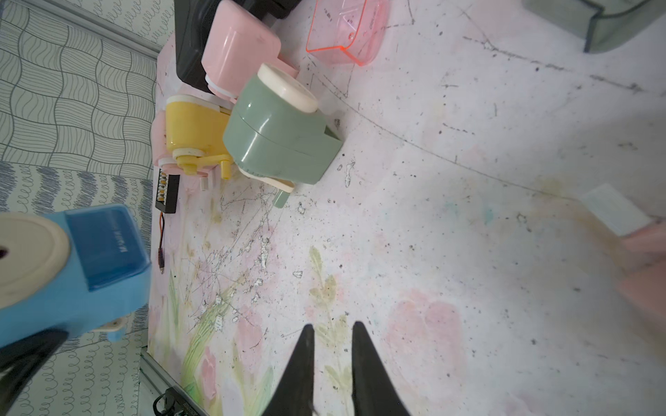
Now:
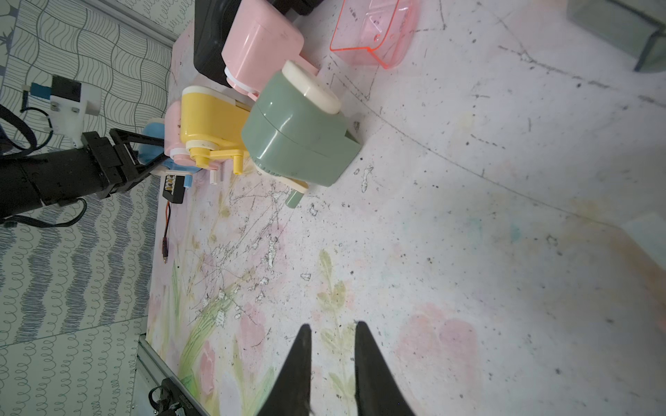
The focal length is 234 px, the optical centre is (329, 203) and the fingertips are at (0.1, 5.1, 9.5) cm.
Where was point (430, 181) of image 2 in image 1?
[408, 171]
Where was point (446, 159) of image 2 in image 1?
[421, 148]
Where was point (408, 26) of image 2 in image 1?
[380, 23]
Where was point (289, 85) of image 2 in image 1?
[265, 88]
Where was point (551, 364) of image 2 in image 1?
[527, 336]
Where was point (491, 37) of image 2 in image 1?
[455, 29]
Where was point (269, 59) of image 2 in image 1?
[247, 63]
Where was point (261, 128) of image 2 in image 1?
[241, 131]
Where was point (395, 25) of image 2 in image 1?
[367, 23]
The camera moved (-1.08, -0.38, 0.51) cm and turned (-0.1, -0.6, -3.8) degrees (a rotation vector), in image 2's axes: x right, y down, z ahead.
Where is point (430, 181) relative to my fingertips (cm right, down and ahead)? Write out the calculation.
Match in image 1: (408, 171)
Lens distortion: small
Corrected for the turn = (408, 171) rotated by (0.1, 0.6, 3.8) degrees = (413, 176)
Parallax in x = 413 - 430 = -17 px
Pixels from centre = 413 - 329 = 84 px
Depth = (focal length × move right - pixels from centre × move ahead) / parallax = (234 × (-1.08) - 84 × 0.51) / (-17) = (-252.72 - 42.84) / (-17) = -295.56 / (-17) = 17.4 cm
Right of the camera = (x - centre x) × depth / focal length = (430 - 329) × 17.4 / 234 = 7.5 cm
Down from the camera = (y - centre y) × depth / focal length = (181 - 203) × 17.4 / 234 = -1.6 cm
Offset = (right, down, depth) - fingertips = (7.5, -1.6, 17.4) - (0.1, 5.1, 9.5) = (7.4, -6.7, 7.9) cm
Between the fingers? no
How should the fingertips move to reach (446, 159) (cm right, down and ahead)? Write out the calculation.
Match in image 1: (421, 148)
Lens distortion: small
Corrected for the turn = (421, 148) rotated by (0.1, 0.6, 3.8) degrees = (427, 154)
Parallax in x = 427 - 446 = -19 px
Pixels from centre = 427 - 329 = 98 px
Depth = (focal length × move right - pixels from centre × move ahead) / parallax = (234 × (-1.08) - 98 × 0.51) / (-19) = (-252.72 - 49.98) / (-19) = -302.7 / (-19) = 15.9 cm
Right of the camera ≈ 7.9 cm
Down from the camera ≈ -2.8 cm
Offset = (right, down, depth) - fingertips = (7.9, -2.8, 15.9) - (0.1, 5.1, 9.5) = (7.8, -7.9, 6.4) cm
Between the fingers? no
